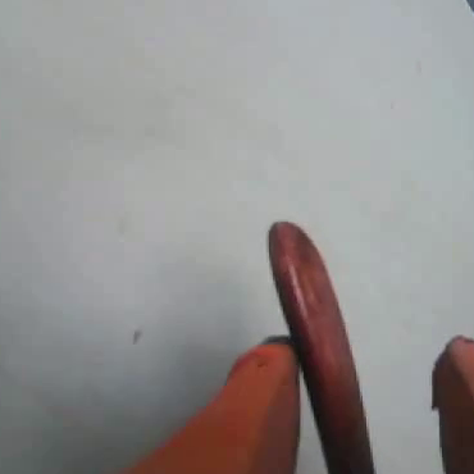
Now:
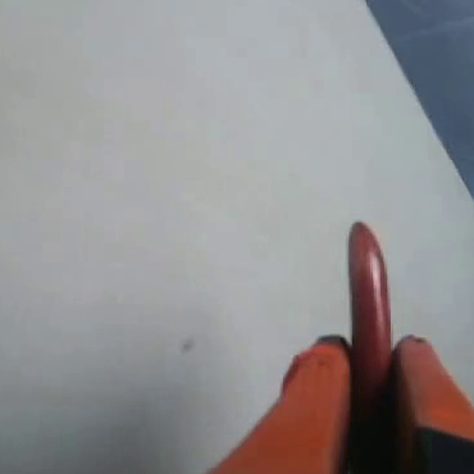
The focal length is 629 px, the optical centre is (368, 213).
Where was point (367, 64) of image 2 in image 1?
out of view
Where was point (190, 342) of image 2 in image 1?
hidden
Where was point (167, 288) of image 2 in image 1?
hidden
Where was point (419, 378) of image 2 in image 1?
on the gripper
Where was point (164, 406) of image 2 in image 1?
hidden
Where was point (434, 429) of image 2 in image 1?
on the gripper
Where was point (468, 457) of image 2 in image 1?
on the gripper
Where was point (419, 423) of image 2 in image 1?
on the gripper
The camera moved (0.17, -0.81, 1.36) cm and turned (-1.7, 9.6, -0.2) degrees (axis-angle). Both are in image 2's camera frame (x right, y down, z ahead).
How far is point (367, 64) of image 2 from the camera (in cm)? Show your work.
Match in image 1: out of view, so can't triangulate
Depth by eye ≈ 39.6 cm
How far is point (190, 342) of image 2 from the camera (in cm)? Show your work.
Match in image 1: hidden, so can't triangulate
Depth by eye ≈ 20.3 cm
